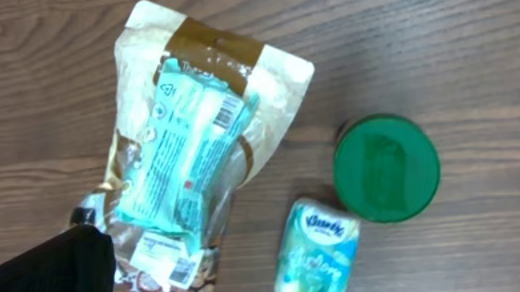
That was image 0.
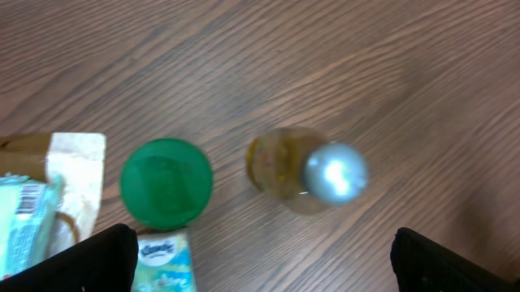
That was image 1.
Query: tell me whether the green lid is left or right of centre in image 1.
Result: Left
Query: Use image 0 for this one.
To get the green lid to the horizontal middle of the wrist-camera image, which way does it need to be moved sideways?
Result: Left
